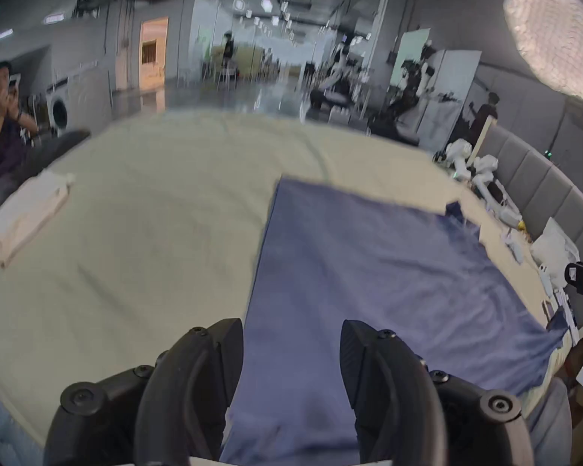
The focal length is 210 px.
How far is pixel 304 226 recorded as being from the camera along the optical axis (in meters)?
0.35

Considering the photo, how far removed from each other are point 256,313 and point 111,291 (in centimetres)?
19.4

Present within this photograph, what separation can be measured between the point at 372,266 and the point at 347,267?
44mm

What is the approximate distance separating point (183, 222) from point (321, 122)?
3.06 metres

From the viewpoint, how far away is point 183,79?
4.52m

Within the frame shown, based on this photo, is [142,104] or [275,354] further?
[142,104]

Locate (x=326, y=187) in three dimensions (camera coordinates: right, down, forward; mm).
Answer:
(78, -103, 463)

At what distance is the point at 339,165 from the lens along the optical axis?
56.5 cm

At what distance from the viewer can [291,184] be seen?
1.461ft

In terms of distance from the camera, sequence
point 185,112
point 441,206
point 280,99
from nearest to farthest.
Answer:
point 441,206, point 185,112, point 280,99

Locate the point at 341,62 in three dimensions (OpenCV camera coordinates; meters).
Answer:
(0.850, -2.933, 2.810)

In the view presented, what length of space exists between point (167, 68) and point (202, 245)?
7.15 metres

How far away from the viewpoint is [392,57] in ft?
12.17

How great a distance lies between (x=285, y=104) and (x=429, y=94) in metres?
2.52

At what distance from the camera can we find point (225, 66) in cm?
442.6

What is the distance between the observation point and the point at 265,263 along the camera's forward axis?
11.29 inches

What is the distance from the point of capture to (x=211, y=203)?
35.8cm

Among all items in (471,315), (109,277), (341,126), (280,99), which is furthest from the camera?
(280,99)

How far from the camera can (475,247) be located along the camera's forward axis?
1.316ft

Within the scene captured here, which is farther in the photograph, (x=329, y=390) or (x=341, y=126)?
(x=341, y=126)

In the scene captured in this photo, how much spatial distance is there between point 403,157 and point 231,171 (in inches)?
28.25

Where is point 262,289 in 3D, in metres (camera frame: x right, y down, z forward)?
(-0.037, 0.071, 0.258)

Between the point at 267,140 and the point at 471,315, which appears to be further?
the point at 267,140
